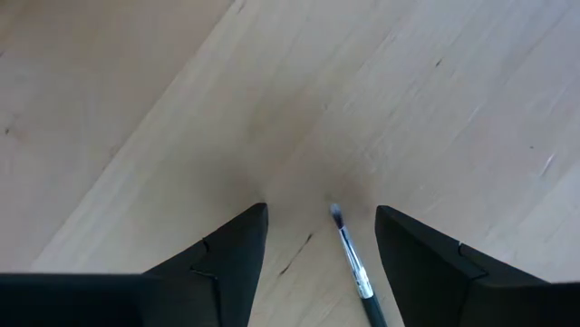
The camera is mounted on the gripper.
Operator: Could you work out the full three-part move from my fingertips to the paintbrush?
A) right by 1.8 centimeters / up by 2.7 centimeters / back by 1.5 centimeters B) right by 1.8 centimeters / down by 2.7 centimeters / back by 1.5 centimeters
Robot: B
